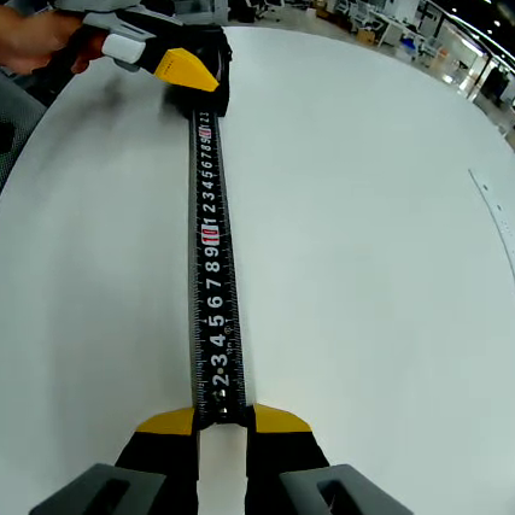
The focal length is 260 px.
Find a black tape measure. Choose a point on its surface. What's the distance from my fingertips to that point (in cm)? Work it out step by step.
Where the fingertips would meet: pixel (232, 396), depth ≈ 12.5 cm
Black tape measure: pixel (216, 344), depth ≈ 11.7 cm
Forward = object depth - fingertip depth = 11.7 - 12.5 = -0.8 cm
Right of the fingertips ≈ -0.8 cm
Down from the fingertips ≈ -3.2 cm
Total distance = sqrt(forward^2 + right^2 + down^2) = sqrt((-0.8)^2 + (-0.8)^2 + (-3.2)^2) = 3.4 cm
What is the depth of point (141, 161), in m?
0.183
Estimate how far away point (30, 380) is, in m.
0.128
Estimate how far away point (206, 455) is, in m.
0.118
